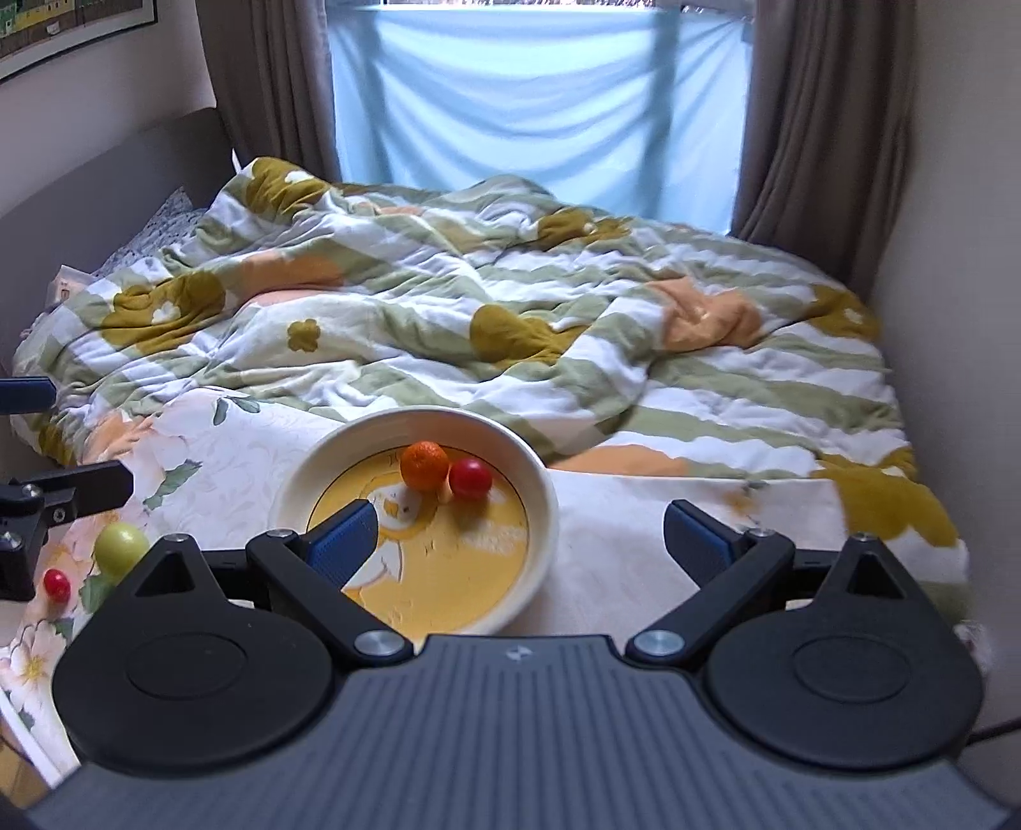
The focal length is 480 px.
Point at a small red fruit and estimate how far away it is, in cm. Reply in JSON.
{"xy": [471, 477], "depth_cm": 32.4}
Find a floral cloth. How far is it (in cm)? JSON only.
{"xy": [639, 543], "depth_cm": 31.4}
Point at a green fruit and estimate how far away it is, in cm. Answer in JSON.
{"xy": [122, 546], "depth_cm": 24.6}
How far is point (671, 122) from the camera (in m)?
1.158
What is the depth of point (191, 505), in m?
0.327
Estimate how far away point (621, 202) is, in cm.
135.9
